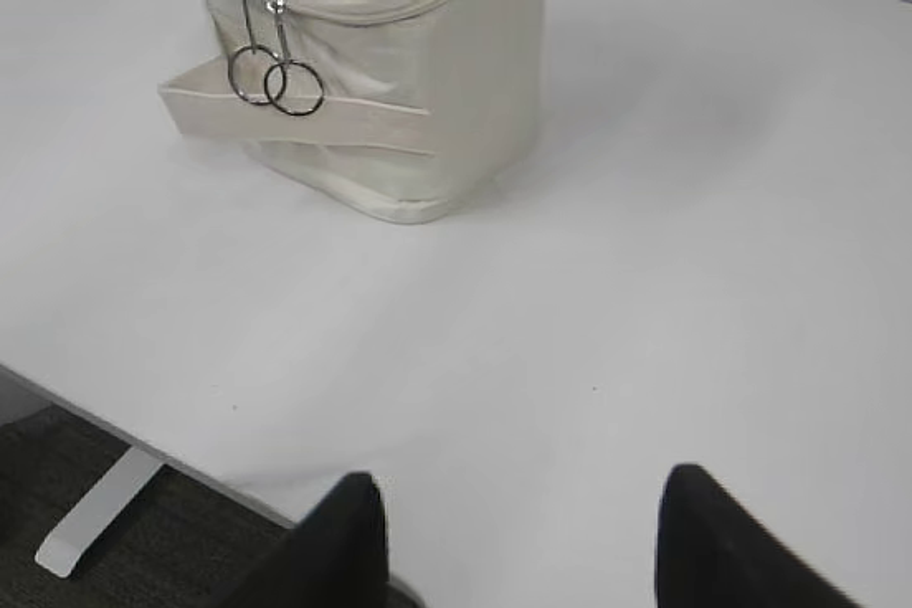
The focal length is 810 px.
<question>Current distance from fingertips to the bag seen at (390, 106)? Reply in plain English.</question>
<answer>13.2in in a straight line.</answer>
